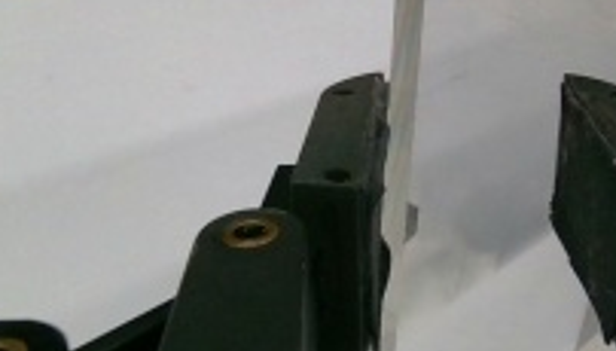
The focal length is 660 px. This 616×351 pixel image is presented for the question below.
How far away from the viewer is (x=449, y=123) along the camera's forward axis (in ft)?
0.308

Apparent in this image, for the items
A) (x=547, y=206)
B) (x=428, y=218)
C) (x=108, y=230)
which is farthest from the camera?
(x=108, y=230)

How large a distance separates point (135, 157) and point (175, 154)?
17 millimetres

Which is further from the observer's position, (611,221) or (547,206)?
(547,206)

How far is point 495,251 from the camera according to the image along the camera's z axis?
119 mm

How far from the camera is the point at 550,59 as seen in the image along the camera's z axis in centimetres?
10.1

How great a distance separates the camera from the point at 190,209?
294 millimetres

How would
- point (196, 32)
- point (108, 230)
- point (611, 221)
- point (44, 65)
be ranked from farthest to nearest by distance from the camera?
point (196, 32) → point (44, 65) → point (108, 230) → point (611, 221)

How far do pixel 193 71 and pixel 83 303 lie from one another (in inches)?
5.82

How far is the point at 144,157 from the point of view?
1.029 feet

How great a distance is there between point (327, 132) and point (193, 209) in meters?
0.211

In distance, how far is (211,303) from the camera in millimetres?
65

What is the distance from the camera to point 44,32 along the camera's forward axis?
0.371 metres

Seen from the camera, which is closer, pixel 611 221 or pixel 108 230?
pixel 611 221

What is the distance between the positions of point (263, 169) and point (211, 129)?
0.116 feet

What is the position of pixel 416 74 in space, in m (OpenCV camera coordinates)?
(0.015, -0.013, 0.087)

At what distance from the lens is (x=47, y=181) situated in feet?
0.971

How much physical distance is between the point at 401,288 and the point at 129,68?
0.286 meters

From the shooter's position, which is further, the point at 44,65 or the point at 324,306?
the point at 44,65

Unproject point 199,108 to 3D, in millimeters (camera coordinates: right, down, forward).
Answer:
(-52, -34, 343)

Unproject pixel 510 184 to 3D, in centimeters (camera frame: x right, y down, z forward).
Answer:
(3.5, 0.2, 11.1)

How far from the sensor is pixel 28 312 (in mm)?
251
